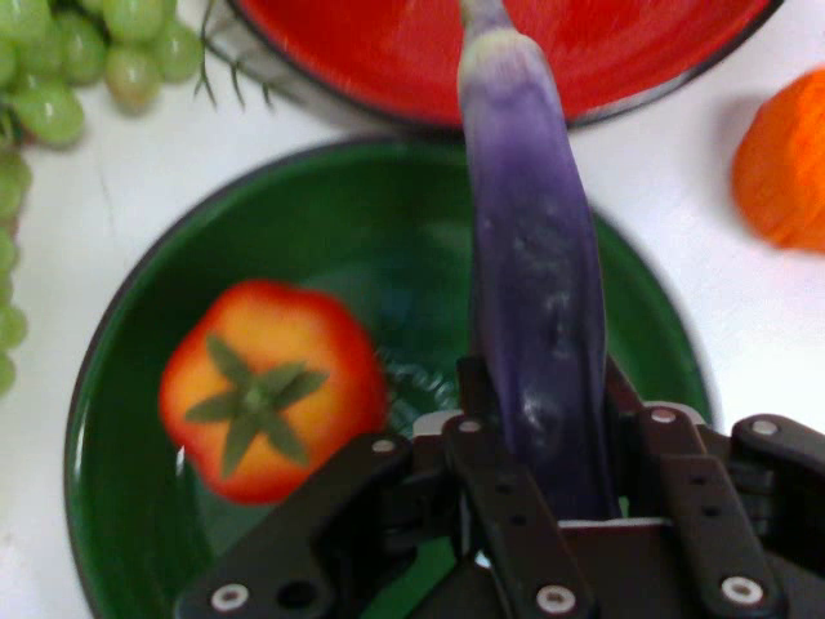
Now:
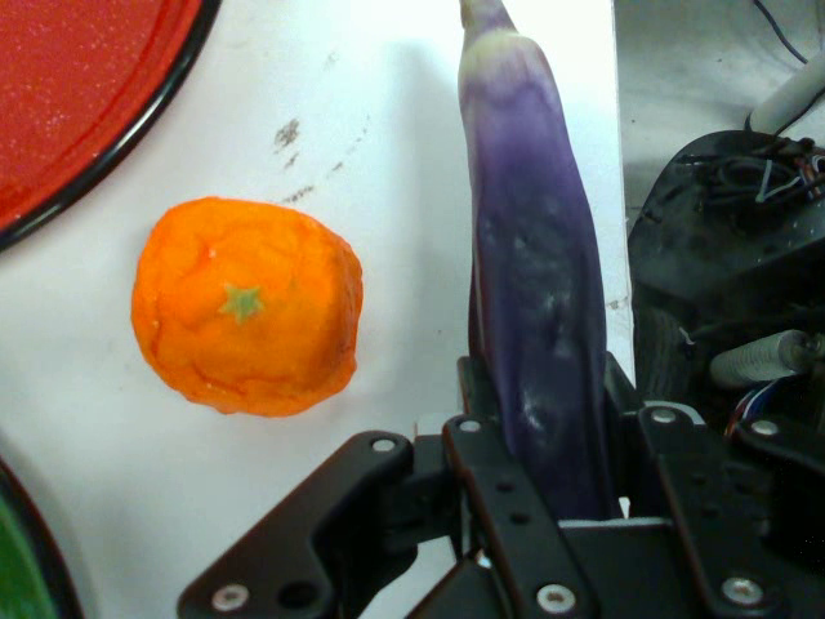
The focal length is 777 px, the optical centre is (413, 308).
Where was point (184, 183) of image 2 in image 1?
[733, 75]
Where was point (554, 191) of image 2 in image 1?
moved
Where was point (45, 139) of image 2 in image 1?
[631, 34]
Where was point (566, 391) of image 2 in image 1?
moved
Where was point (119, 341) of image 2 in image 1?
[686, 198]
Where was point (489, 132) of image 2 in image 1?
moved
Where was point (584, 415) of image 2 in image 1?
moved
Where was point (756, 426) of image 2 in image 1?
on the gripper
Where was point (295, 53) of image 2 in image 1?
out of view
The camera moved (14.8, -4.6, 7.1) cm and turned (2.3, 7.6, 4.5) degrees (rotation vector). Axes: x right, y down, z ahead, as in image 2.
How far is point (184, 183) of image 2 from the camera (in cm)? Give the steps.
In image 1: (733, 75)
Lens distortion: small
Corrected for the turn = (733, 75) rotated by (-2.3, -7.6, -4.5) degrees = (599, 99)
Parallax in x = 599 - 184 = 415 px
Pixels from centre = 599 - 413 = 186 px
Depth = (focal length * move right - pixels from centre * move ahead) / parallax = (777 * 14.8 - 186 * 7.1) / 415 = (11499.6 - 1320.6) / 415 = 10179 / 415 = 24.5 cm
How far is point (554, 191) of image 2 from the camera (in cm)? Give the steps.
In image 1: it moved, so can't triangulate
Depth: about 18.1 cm
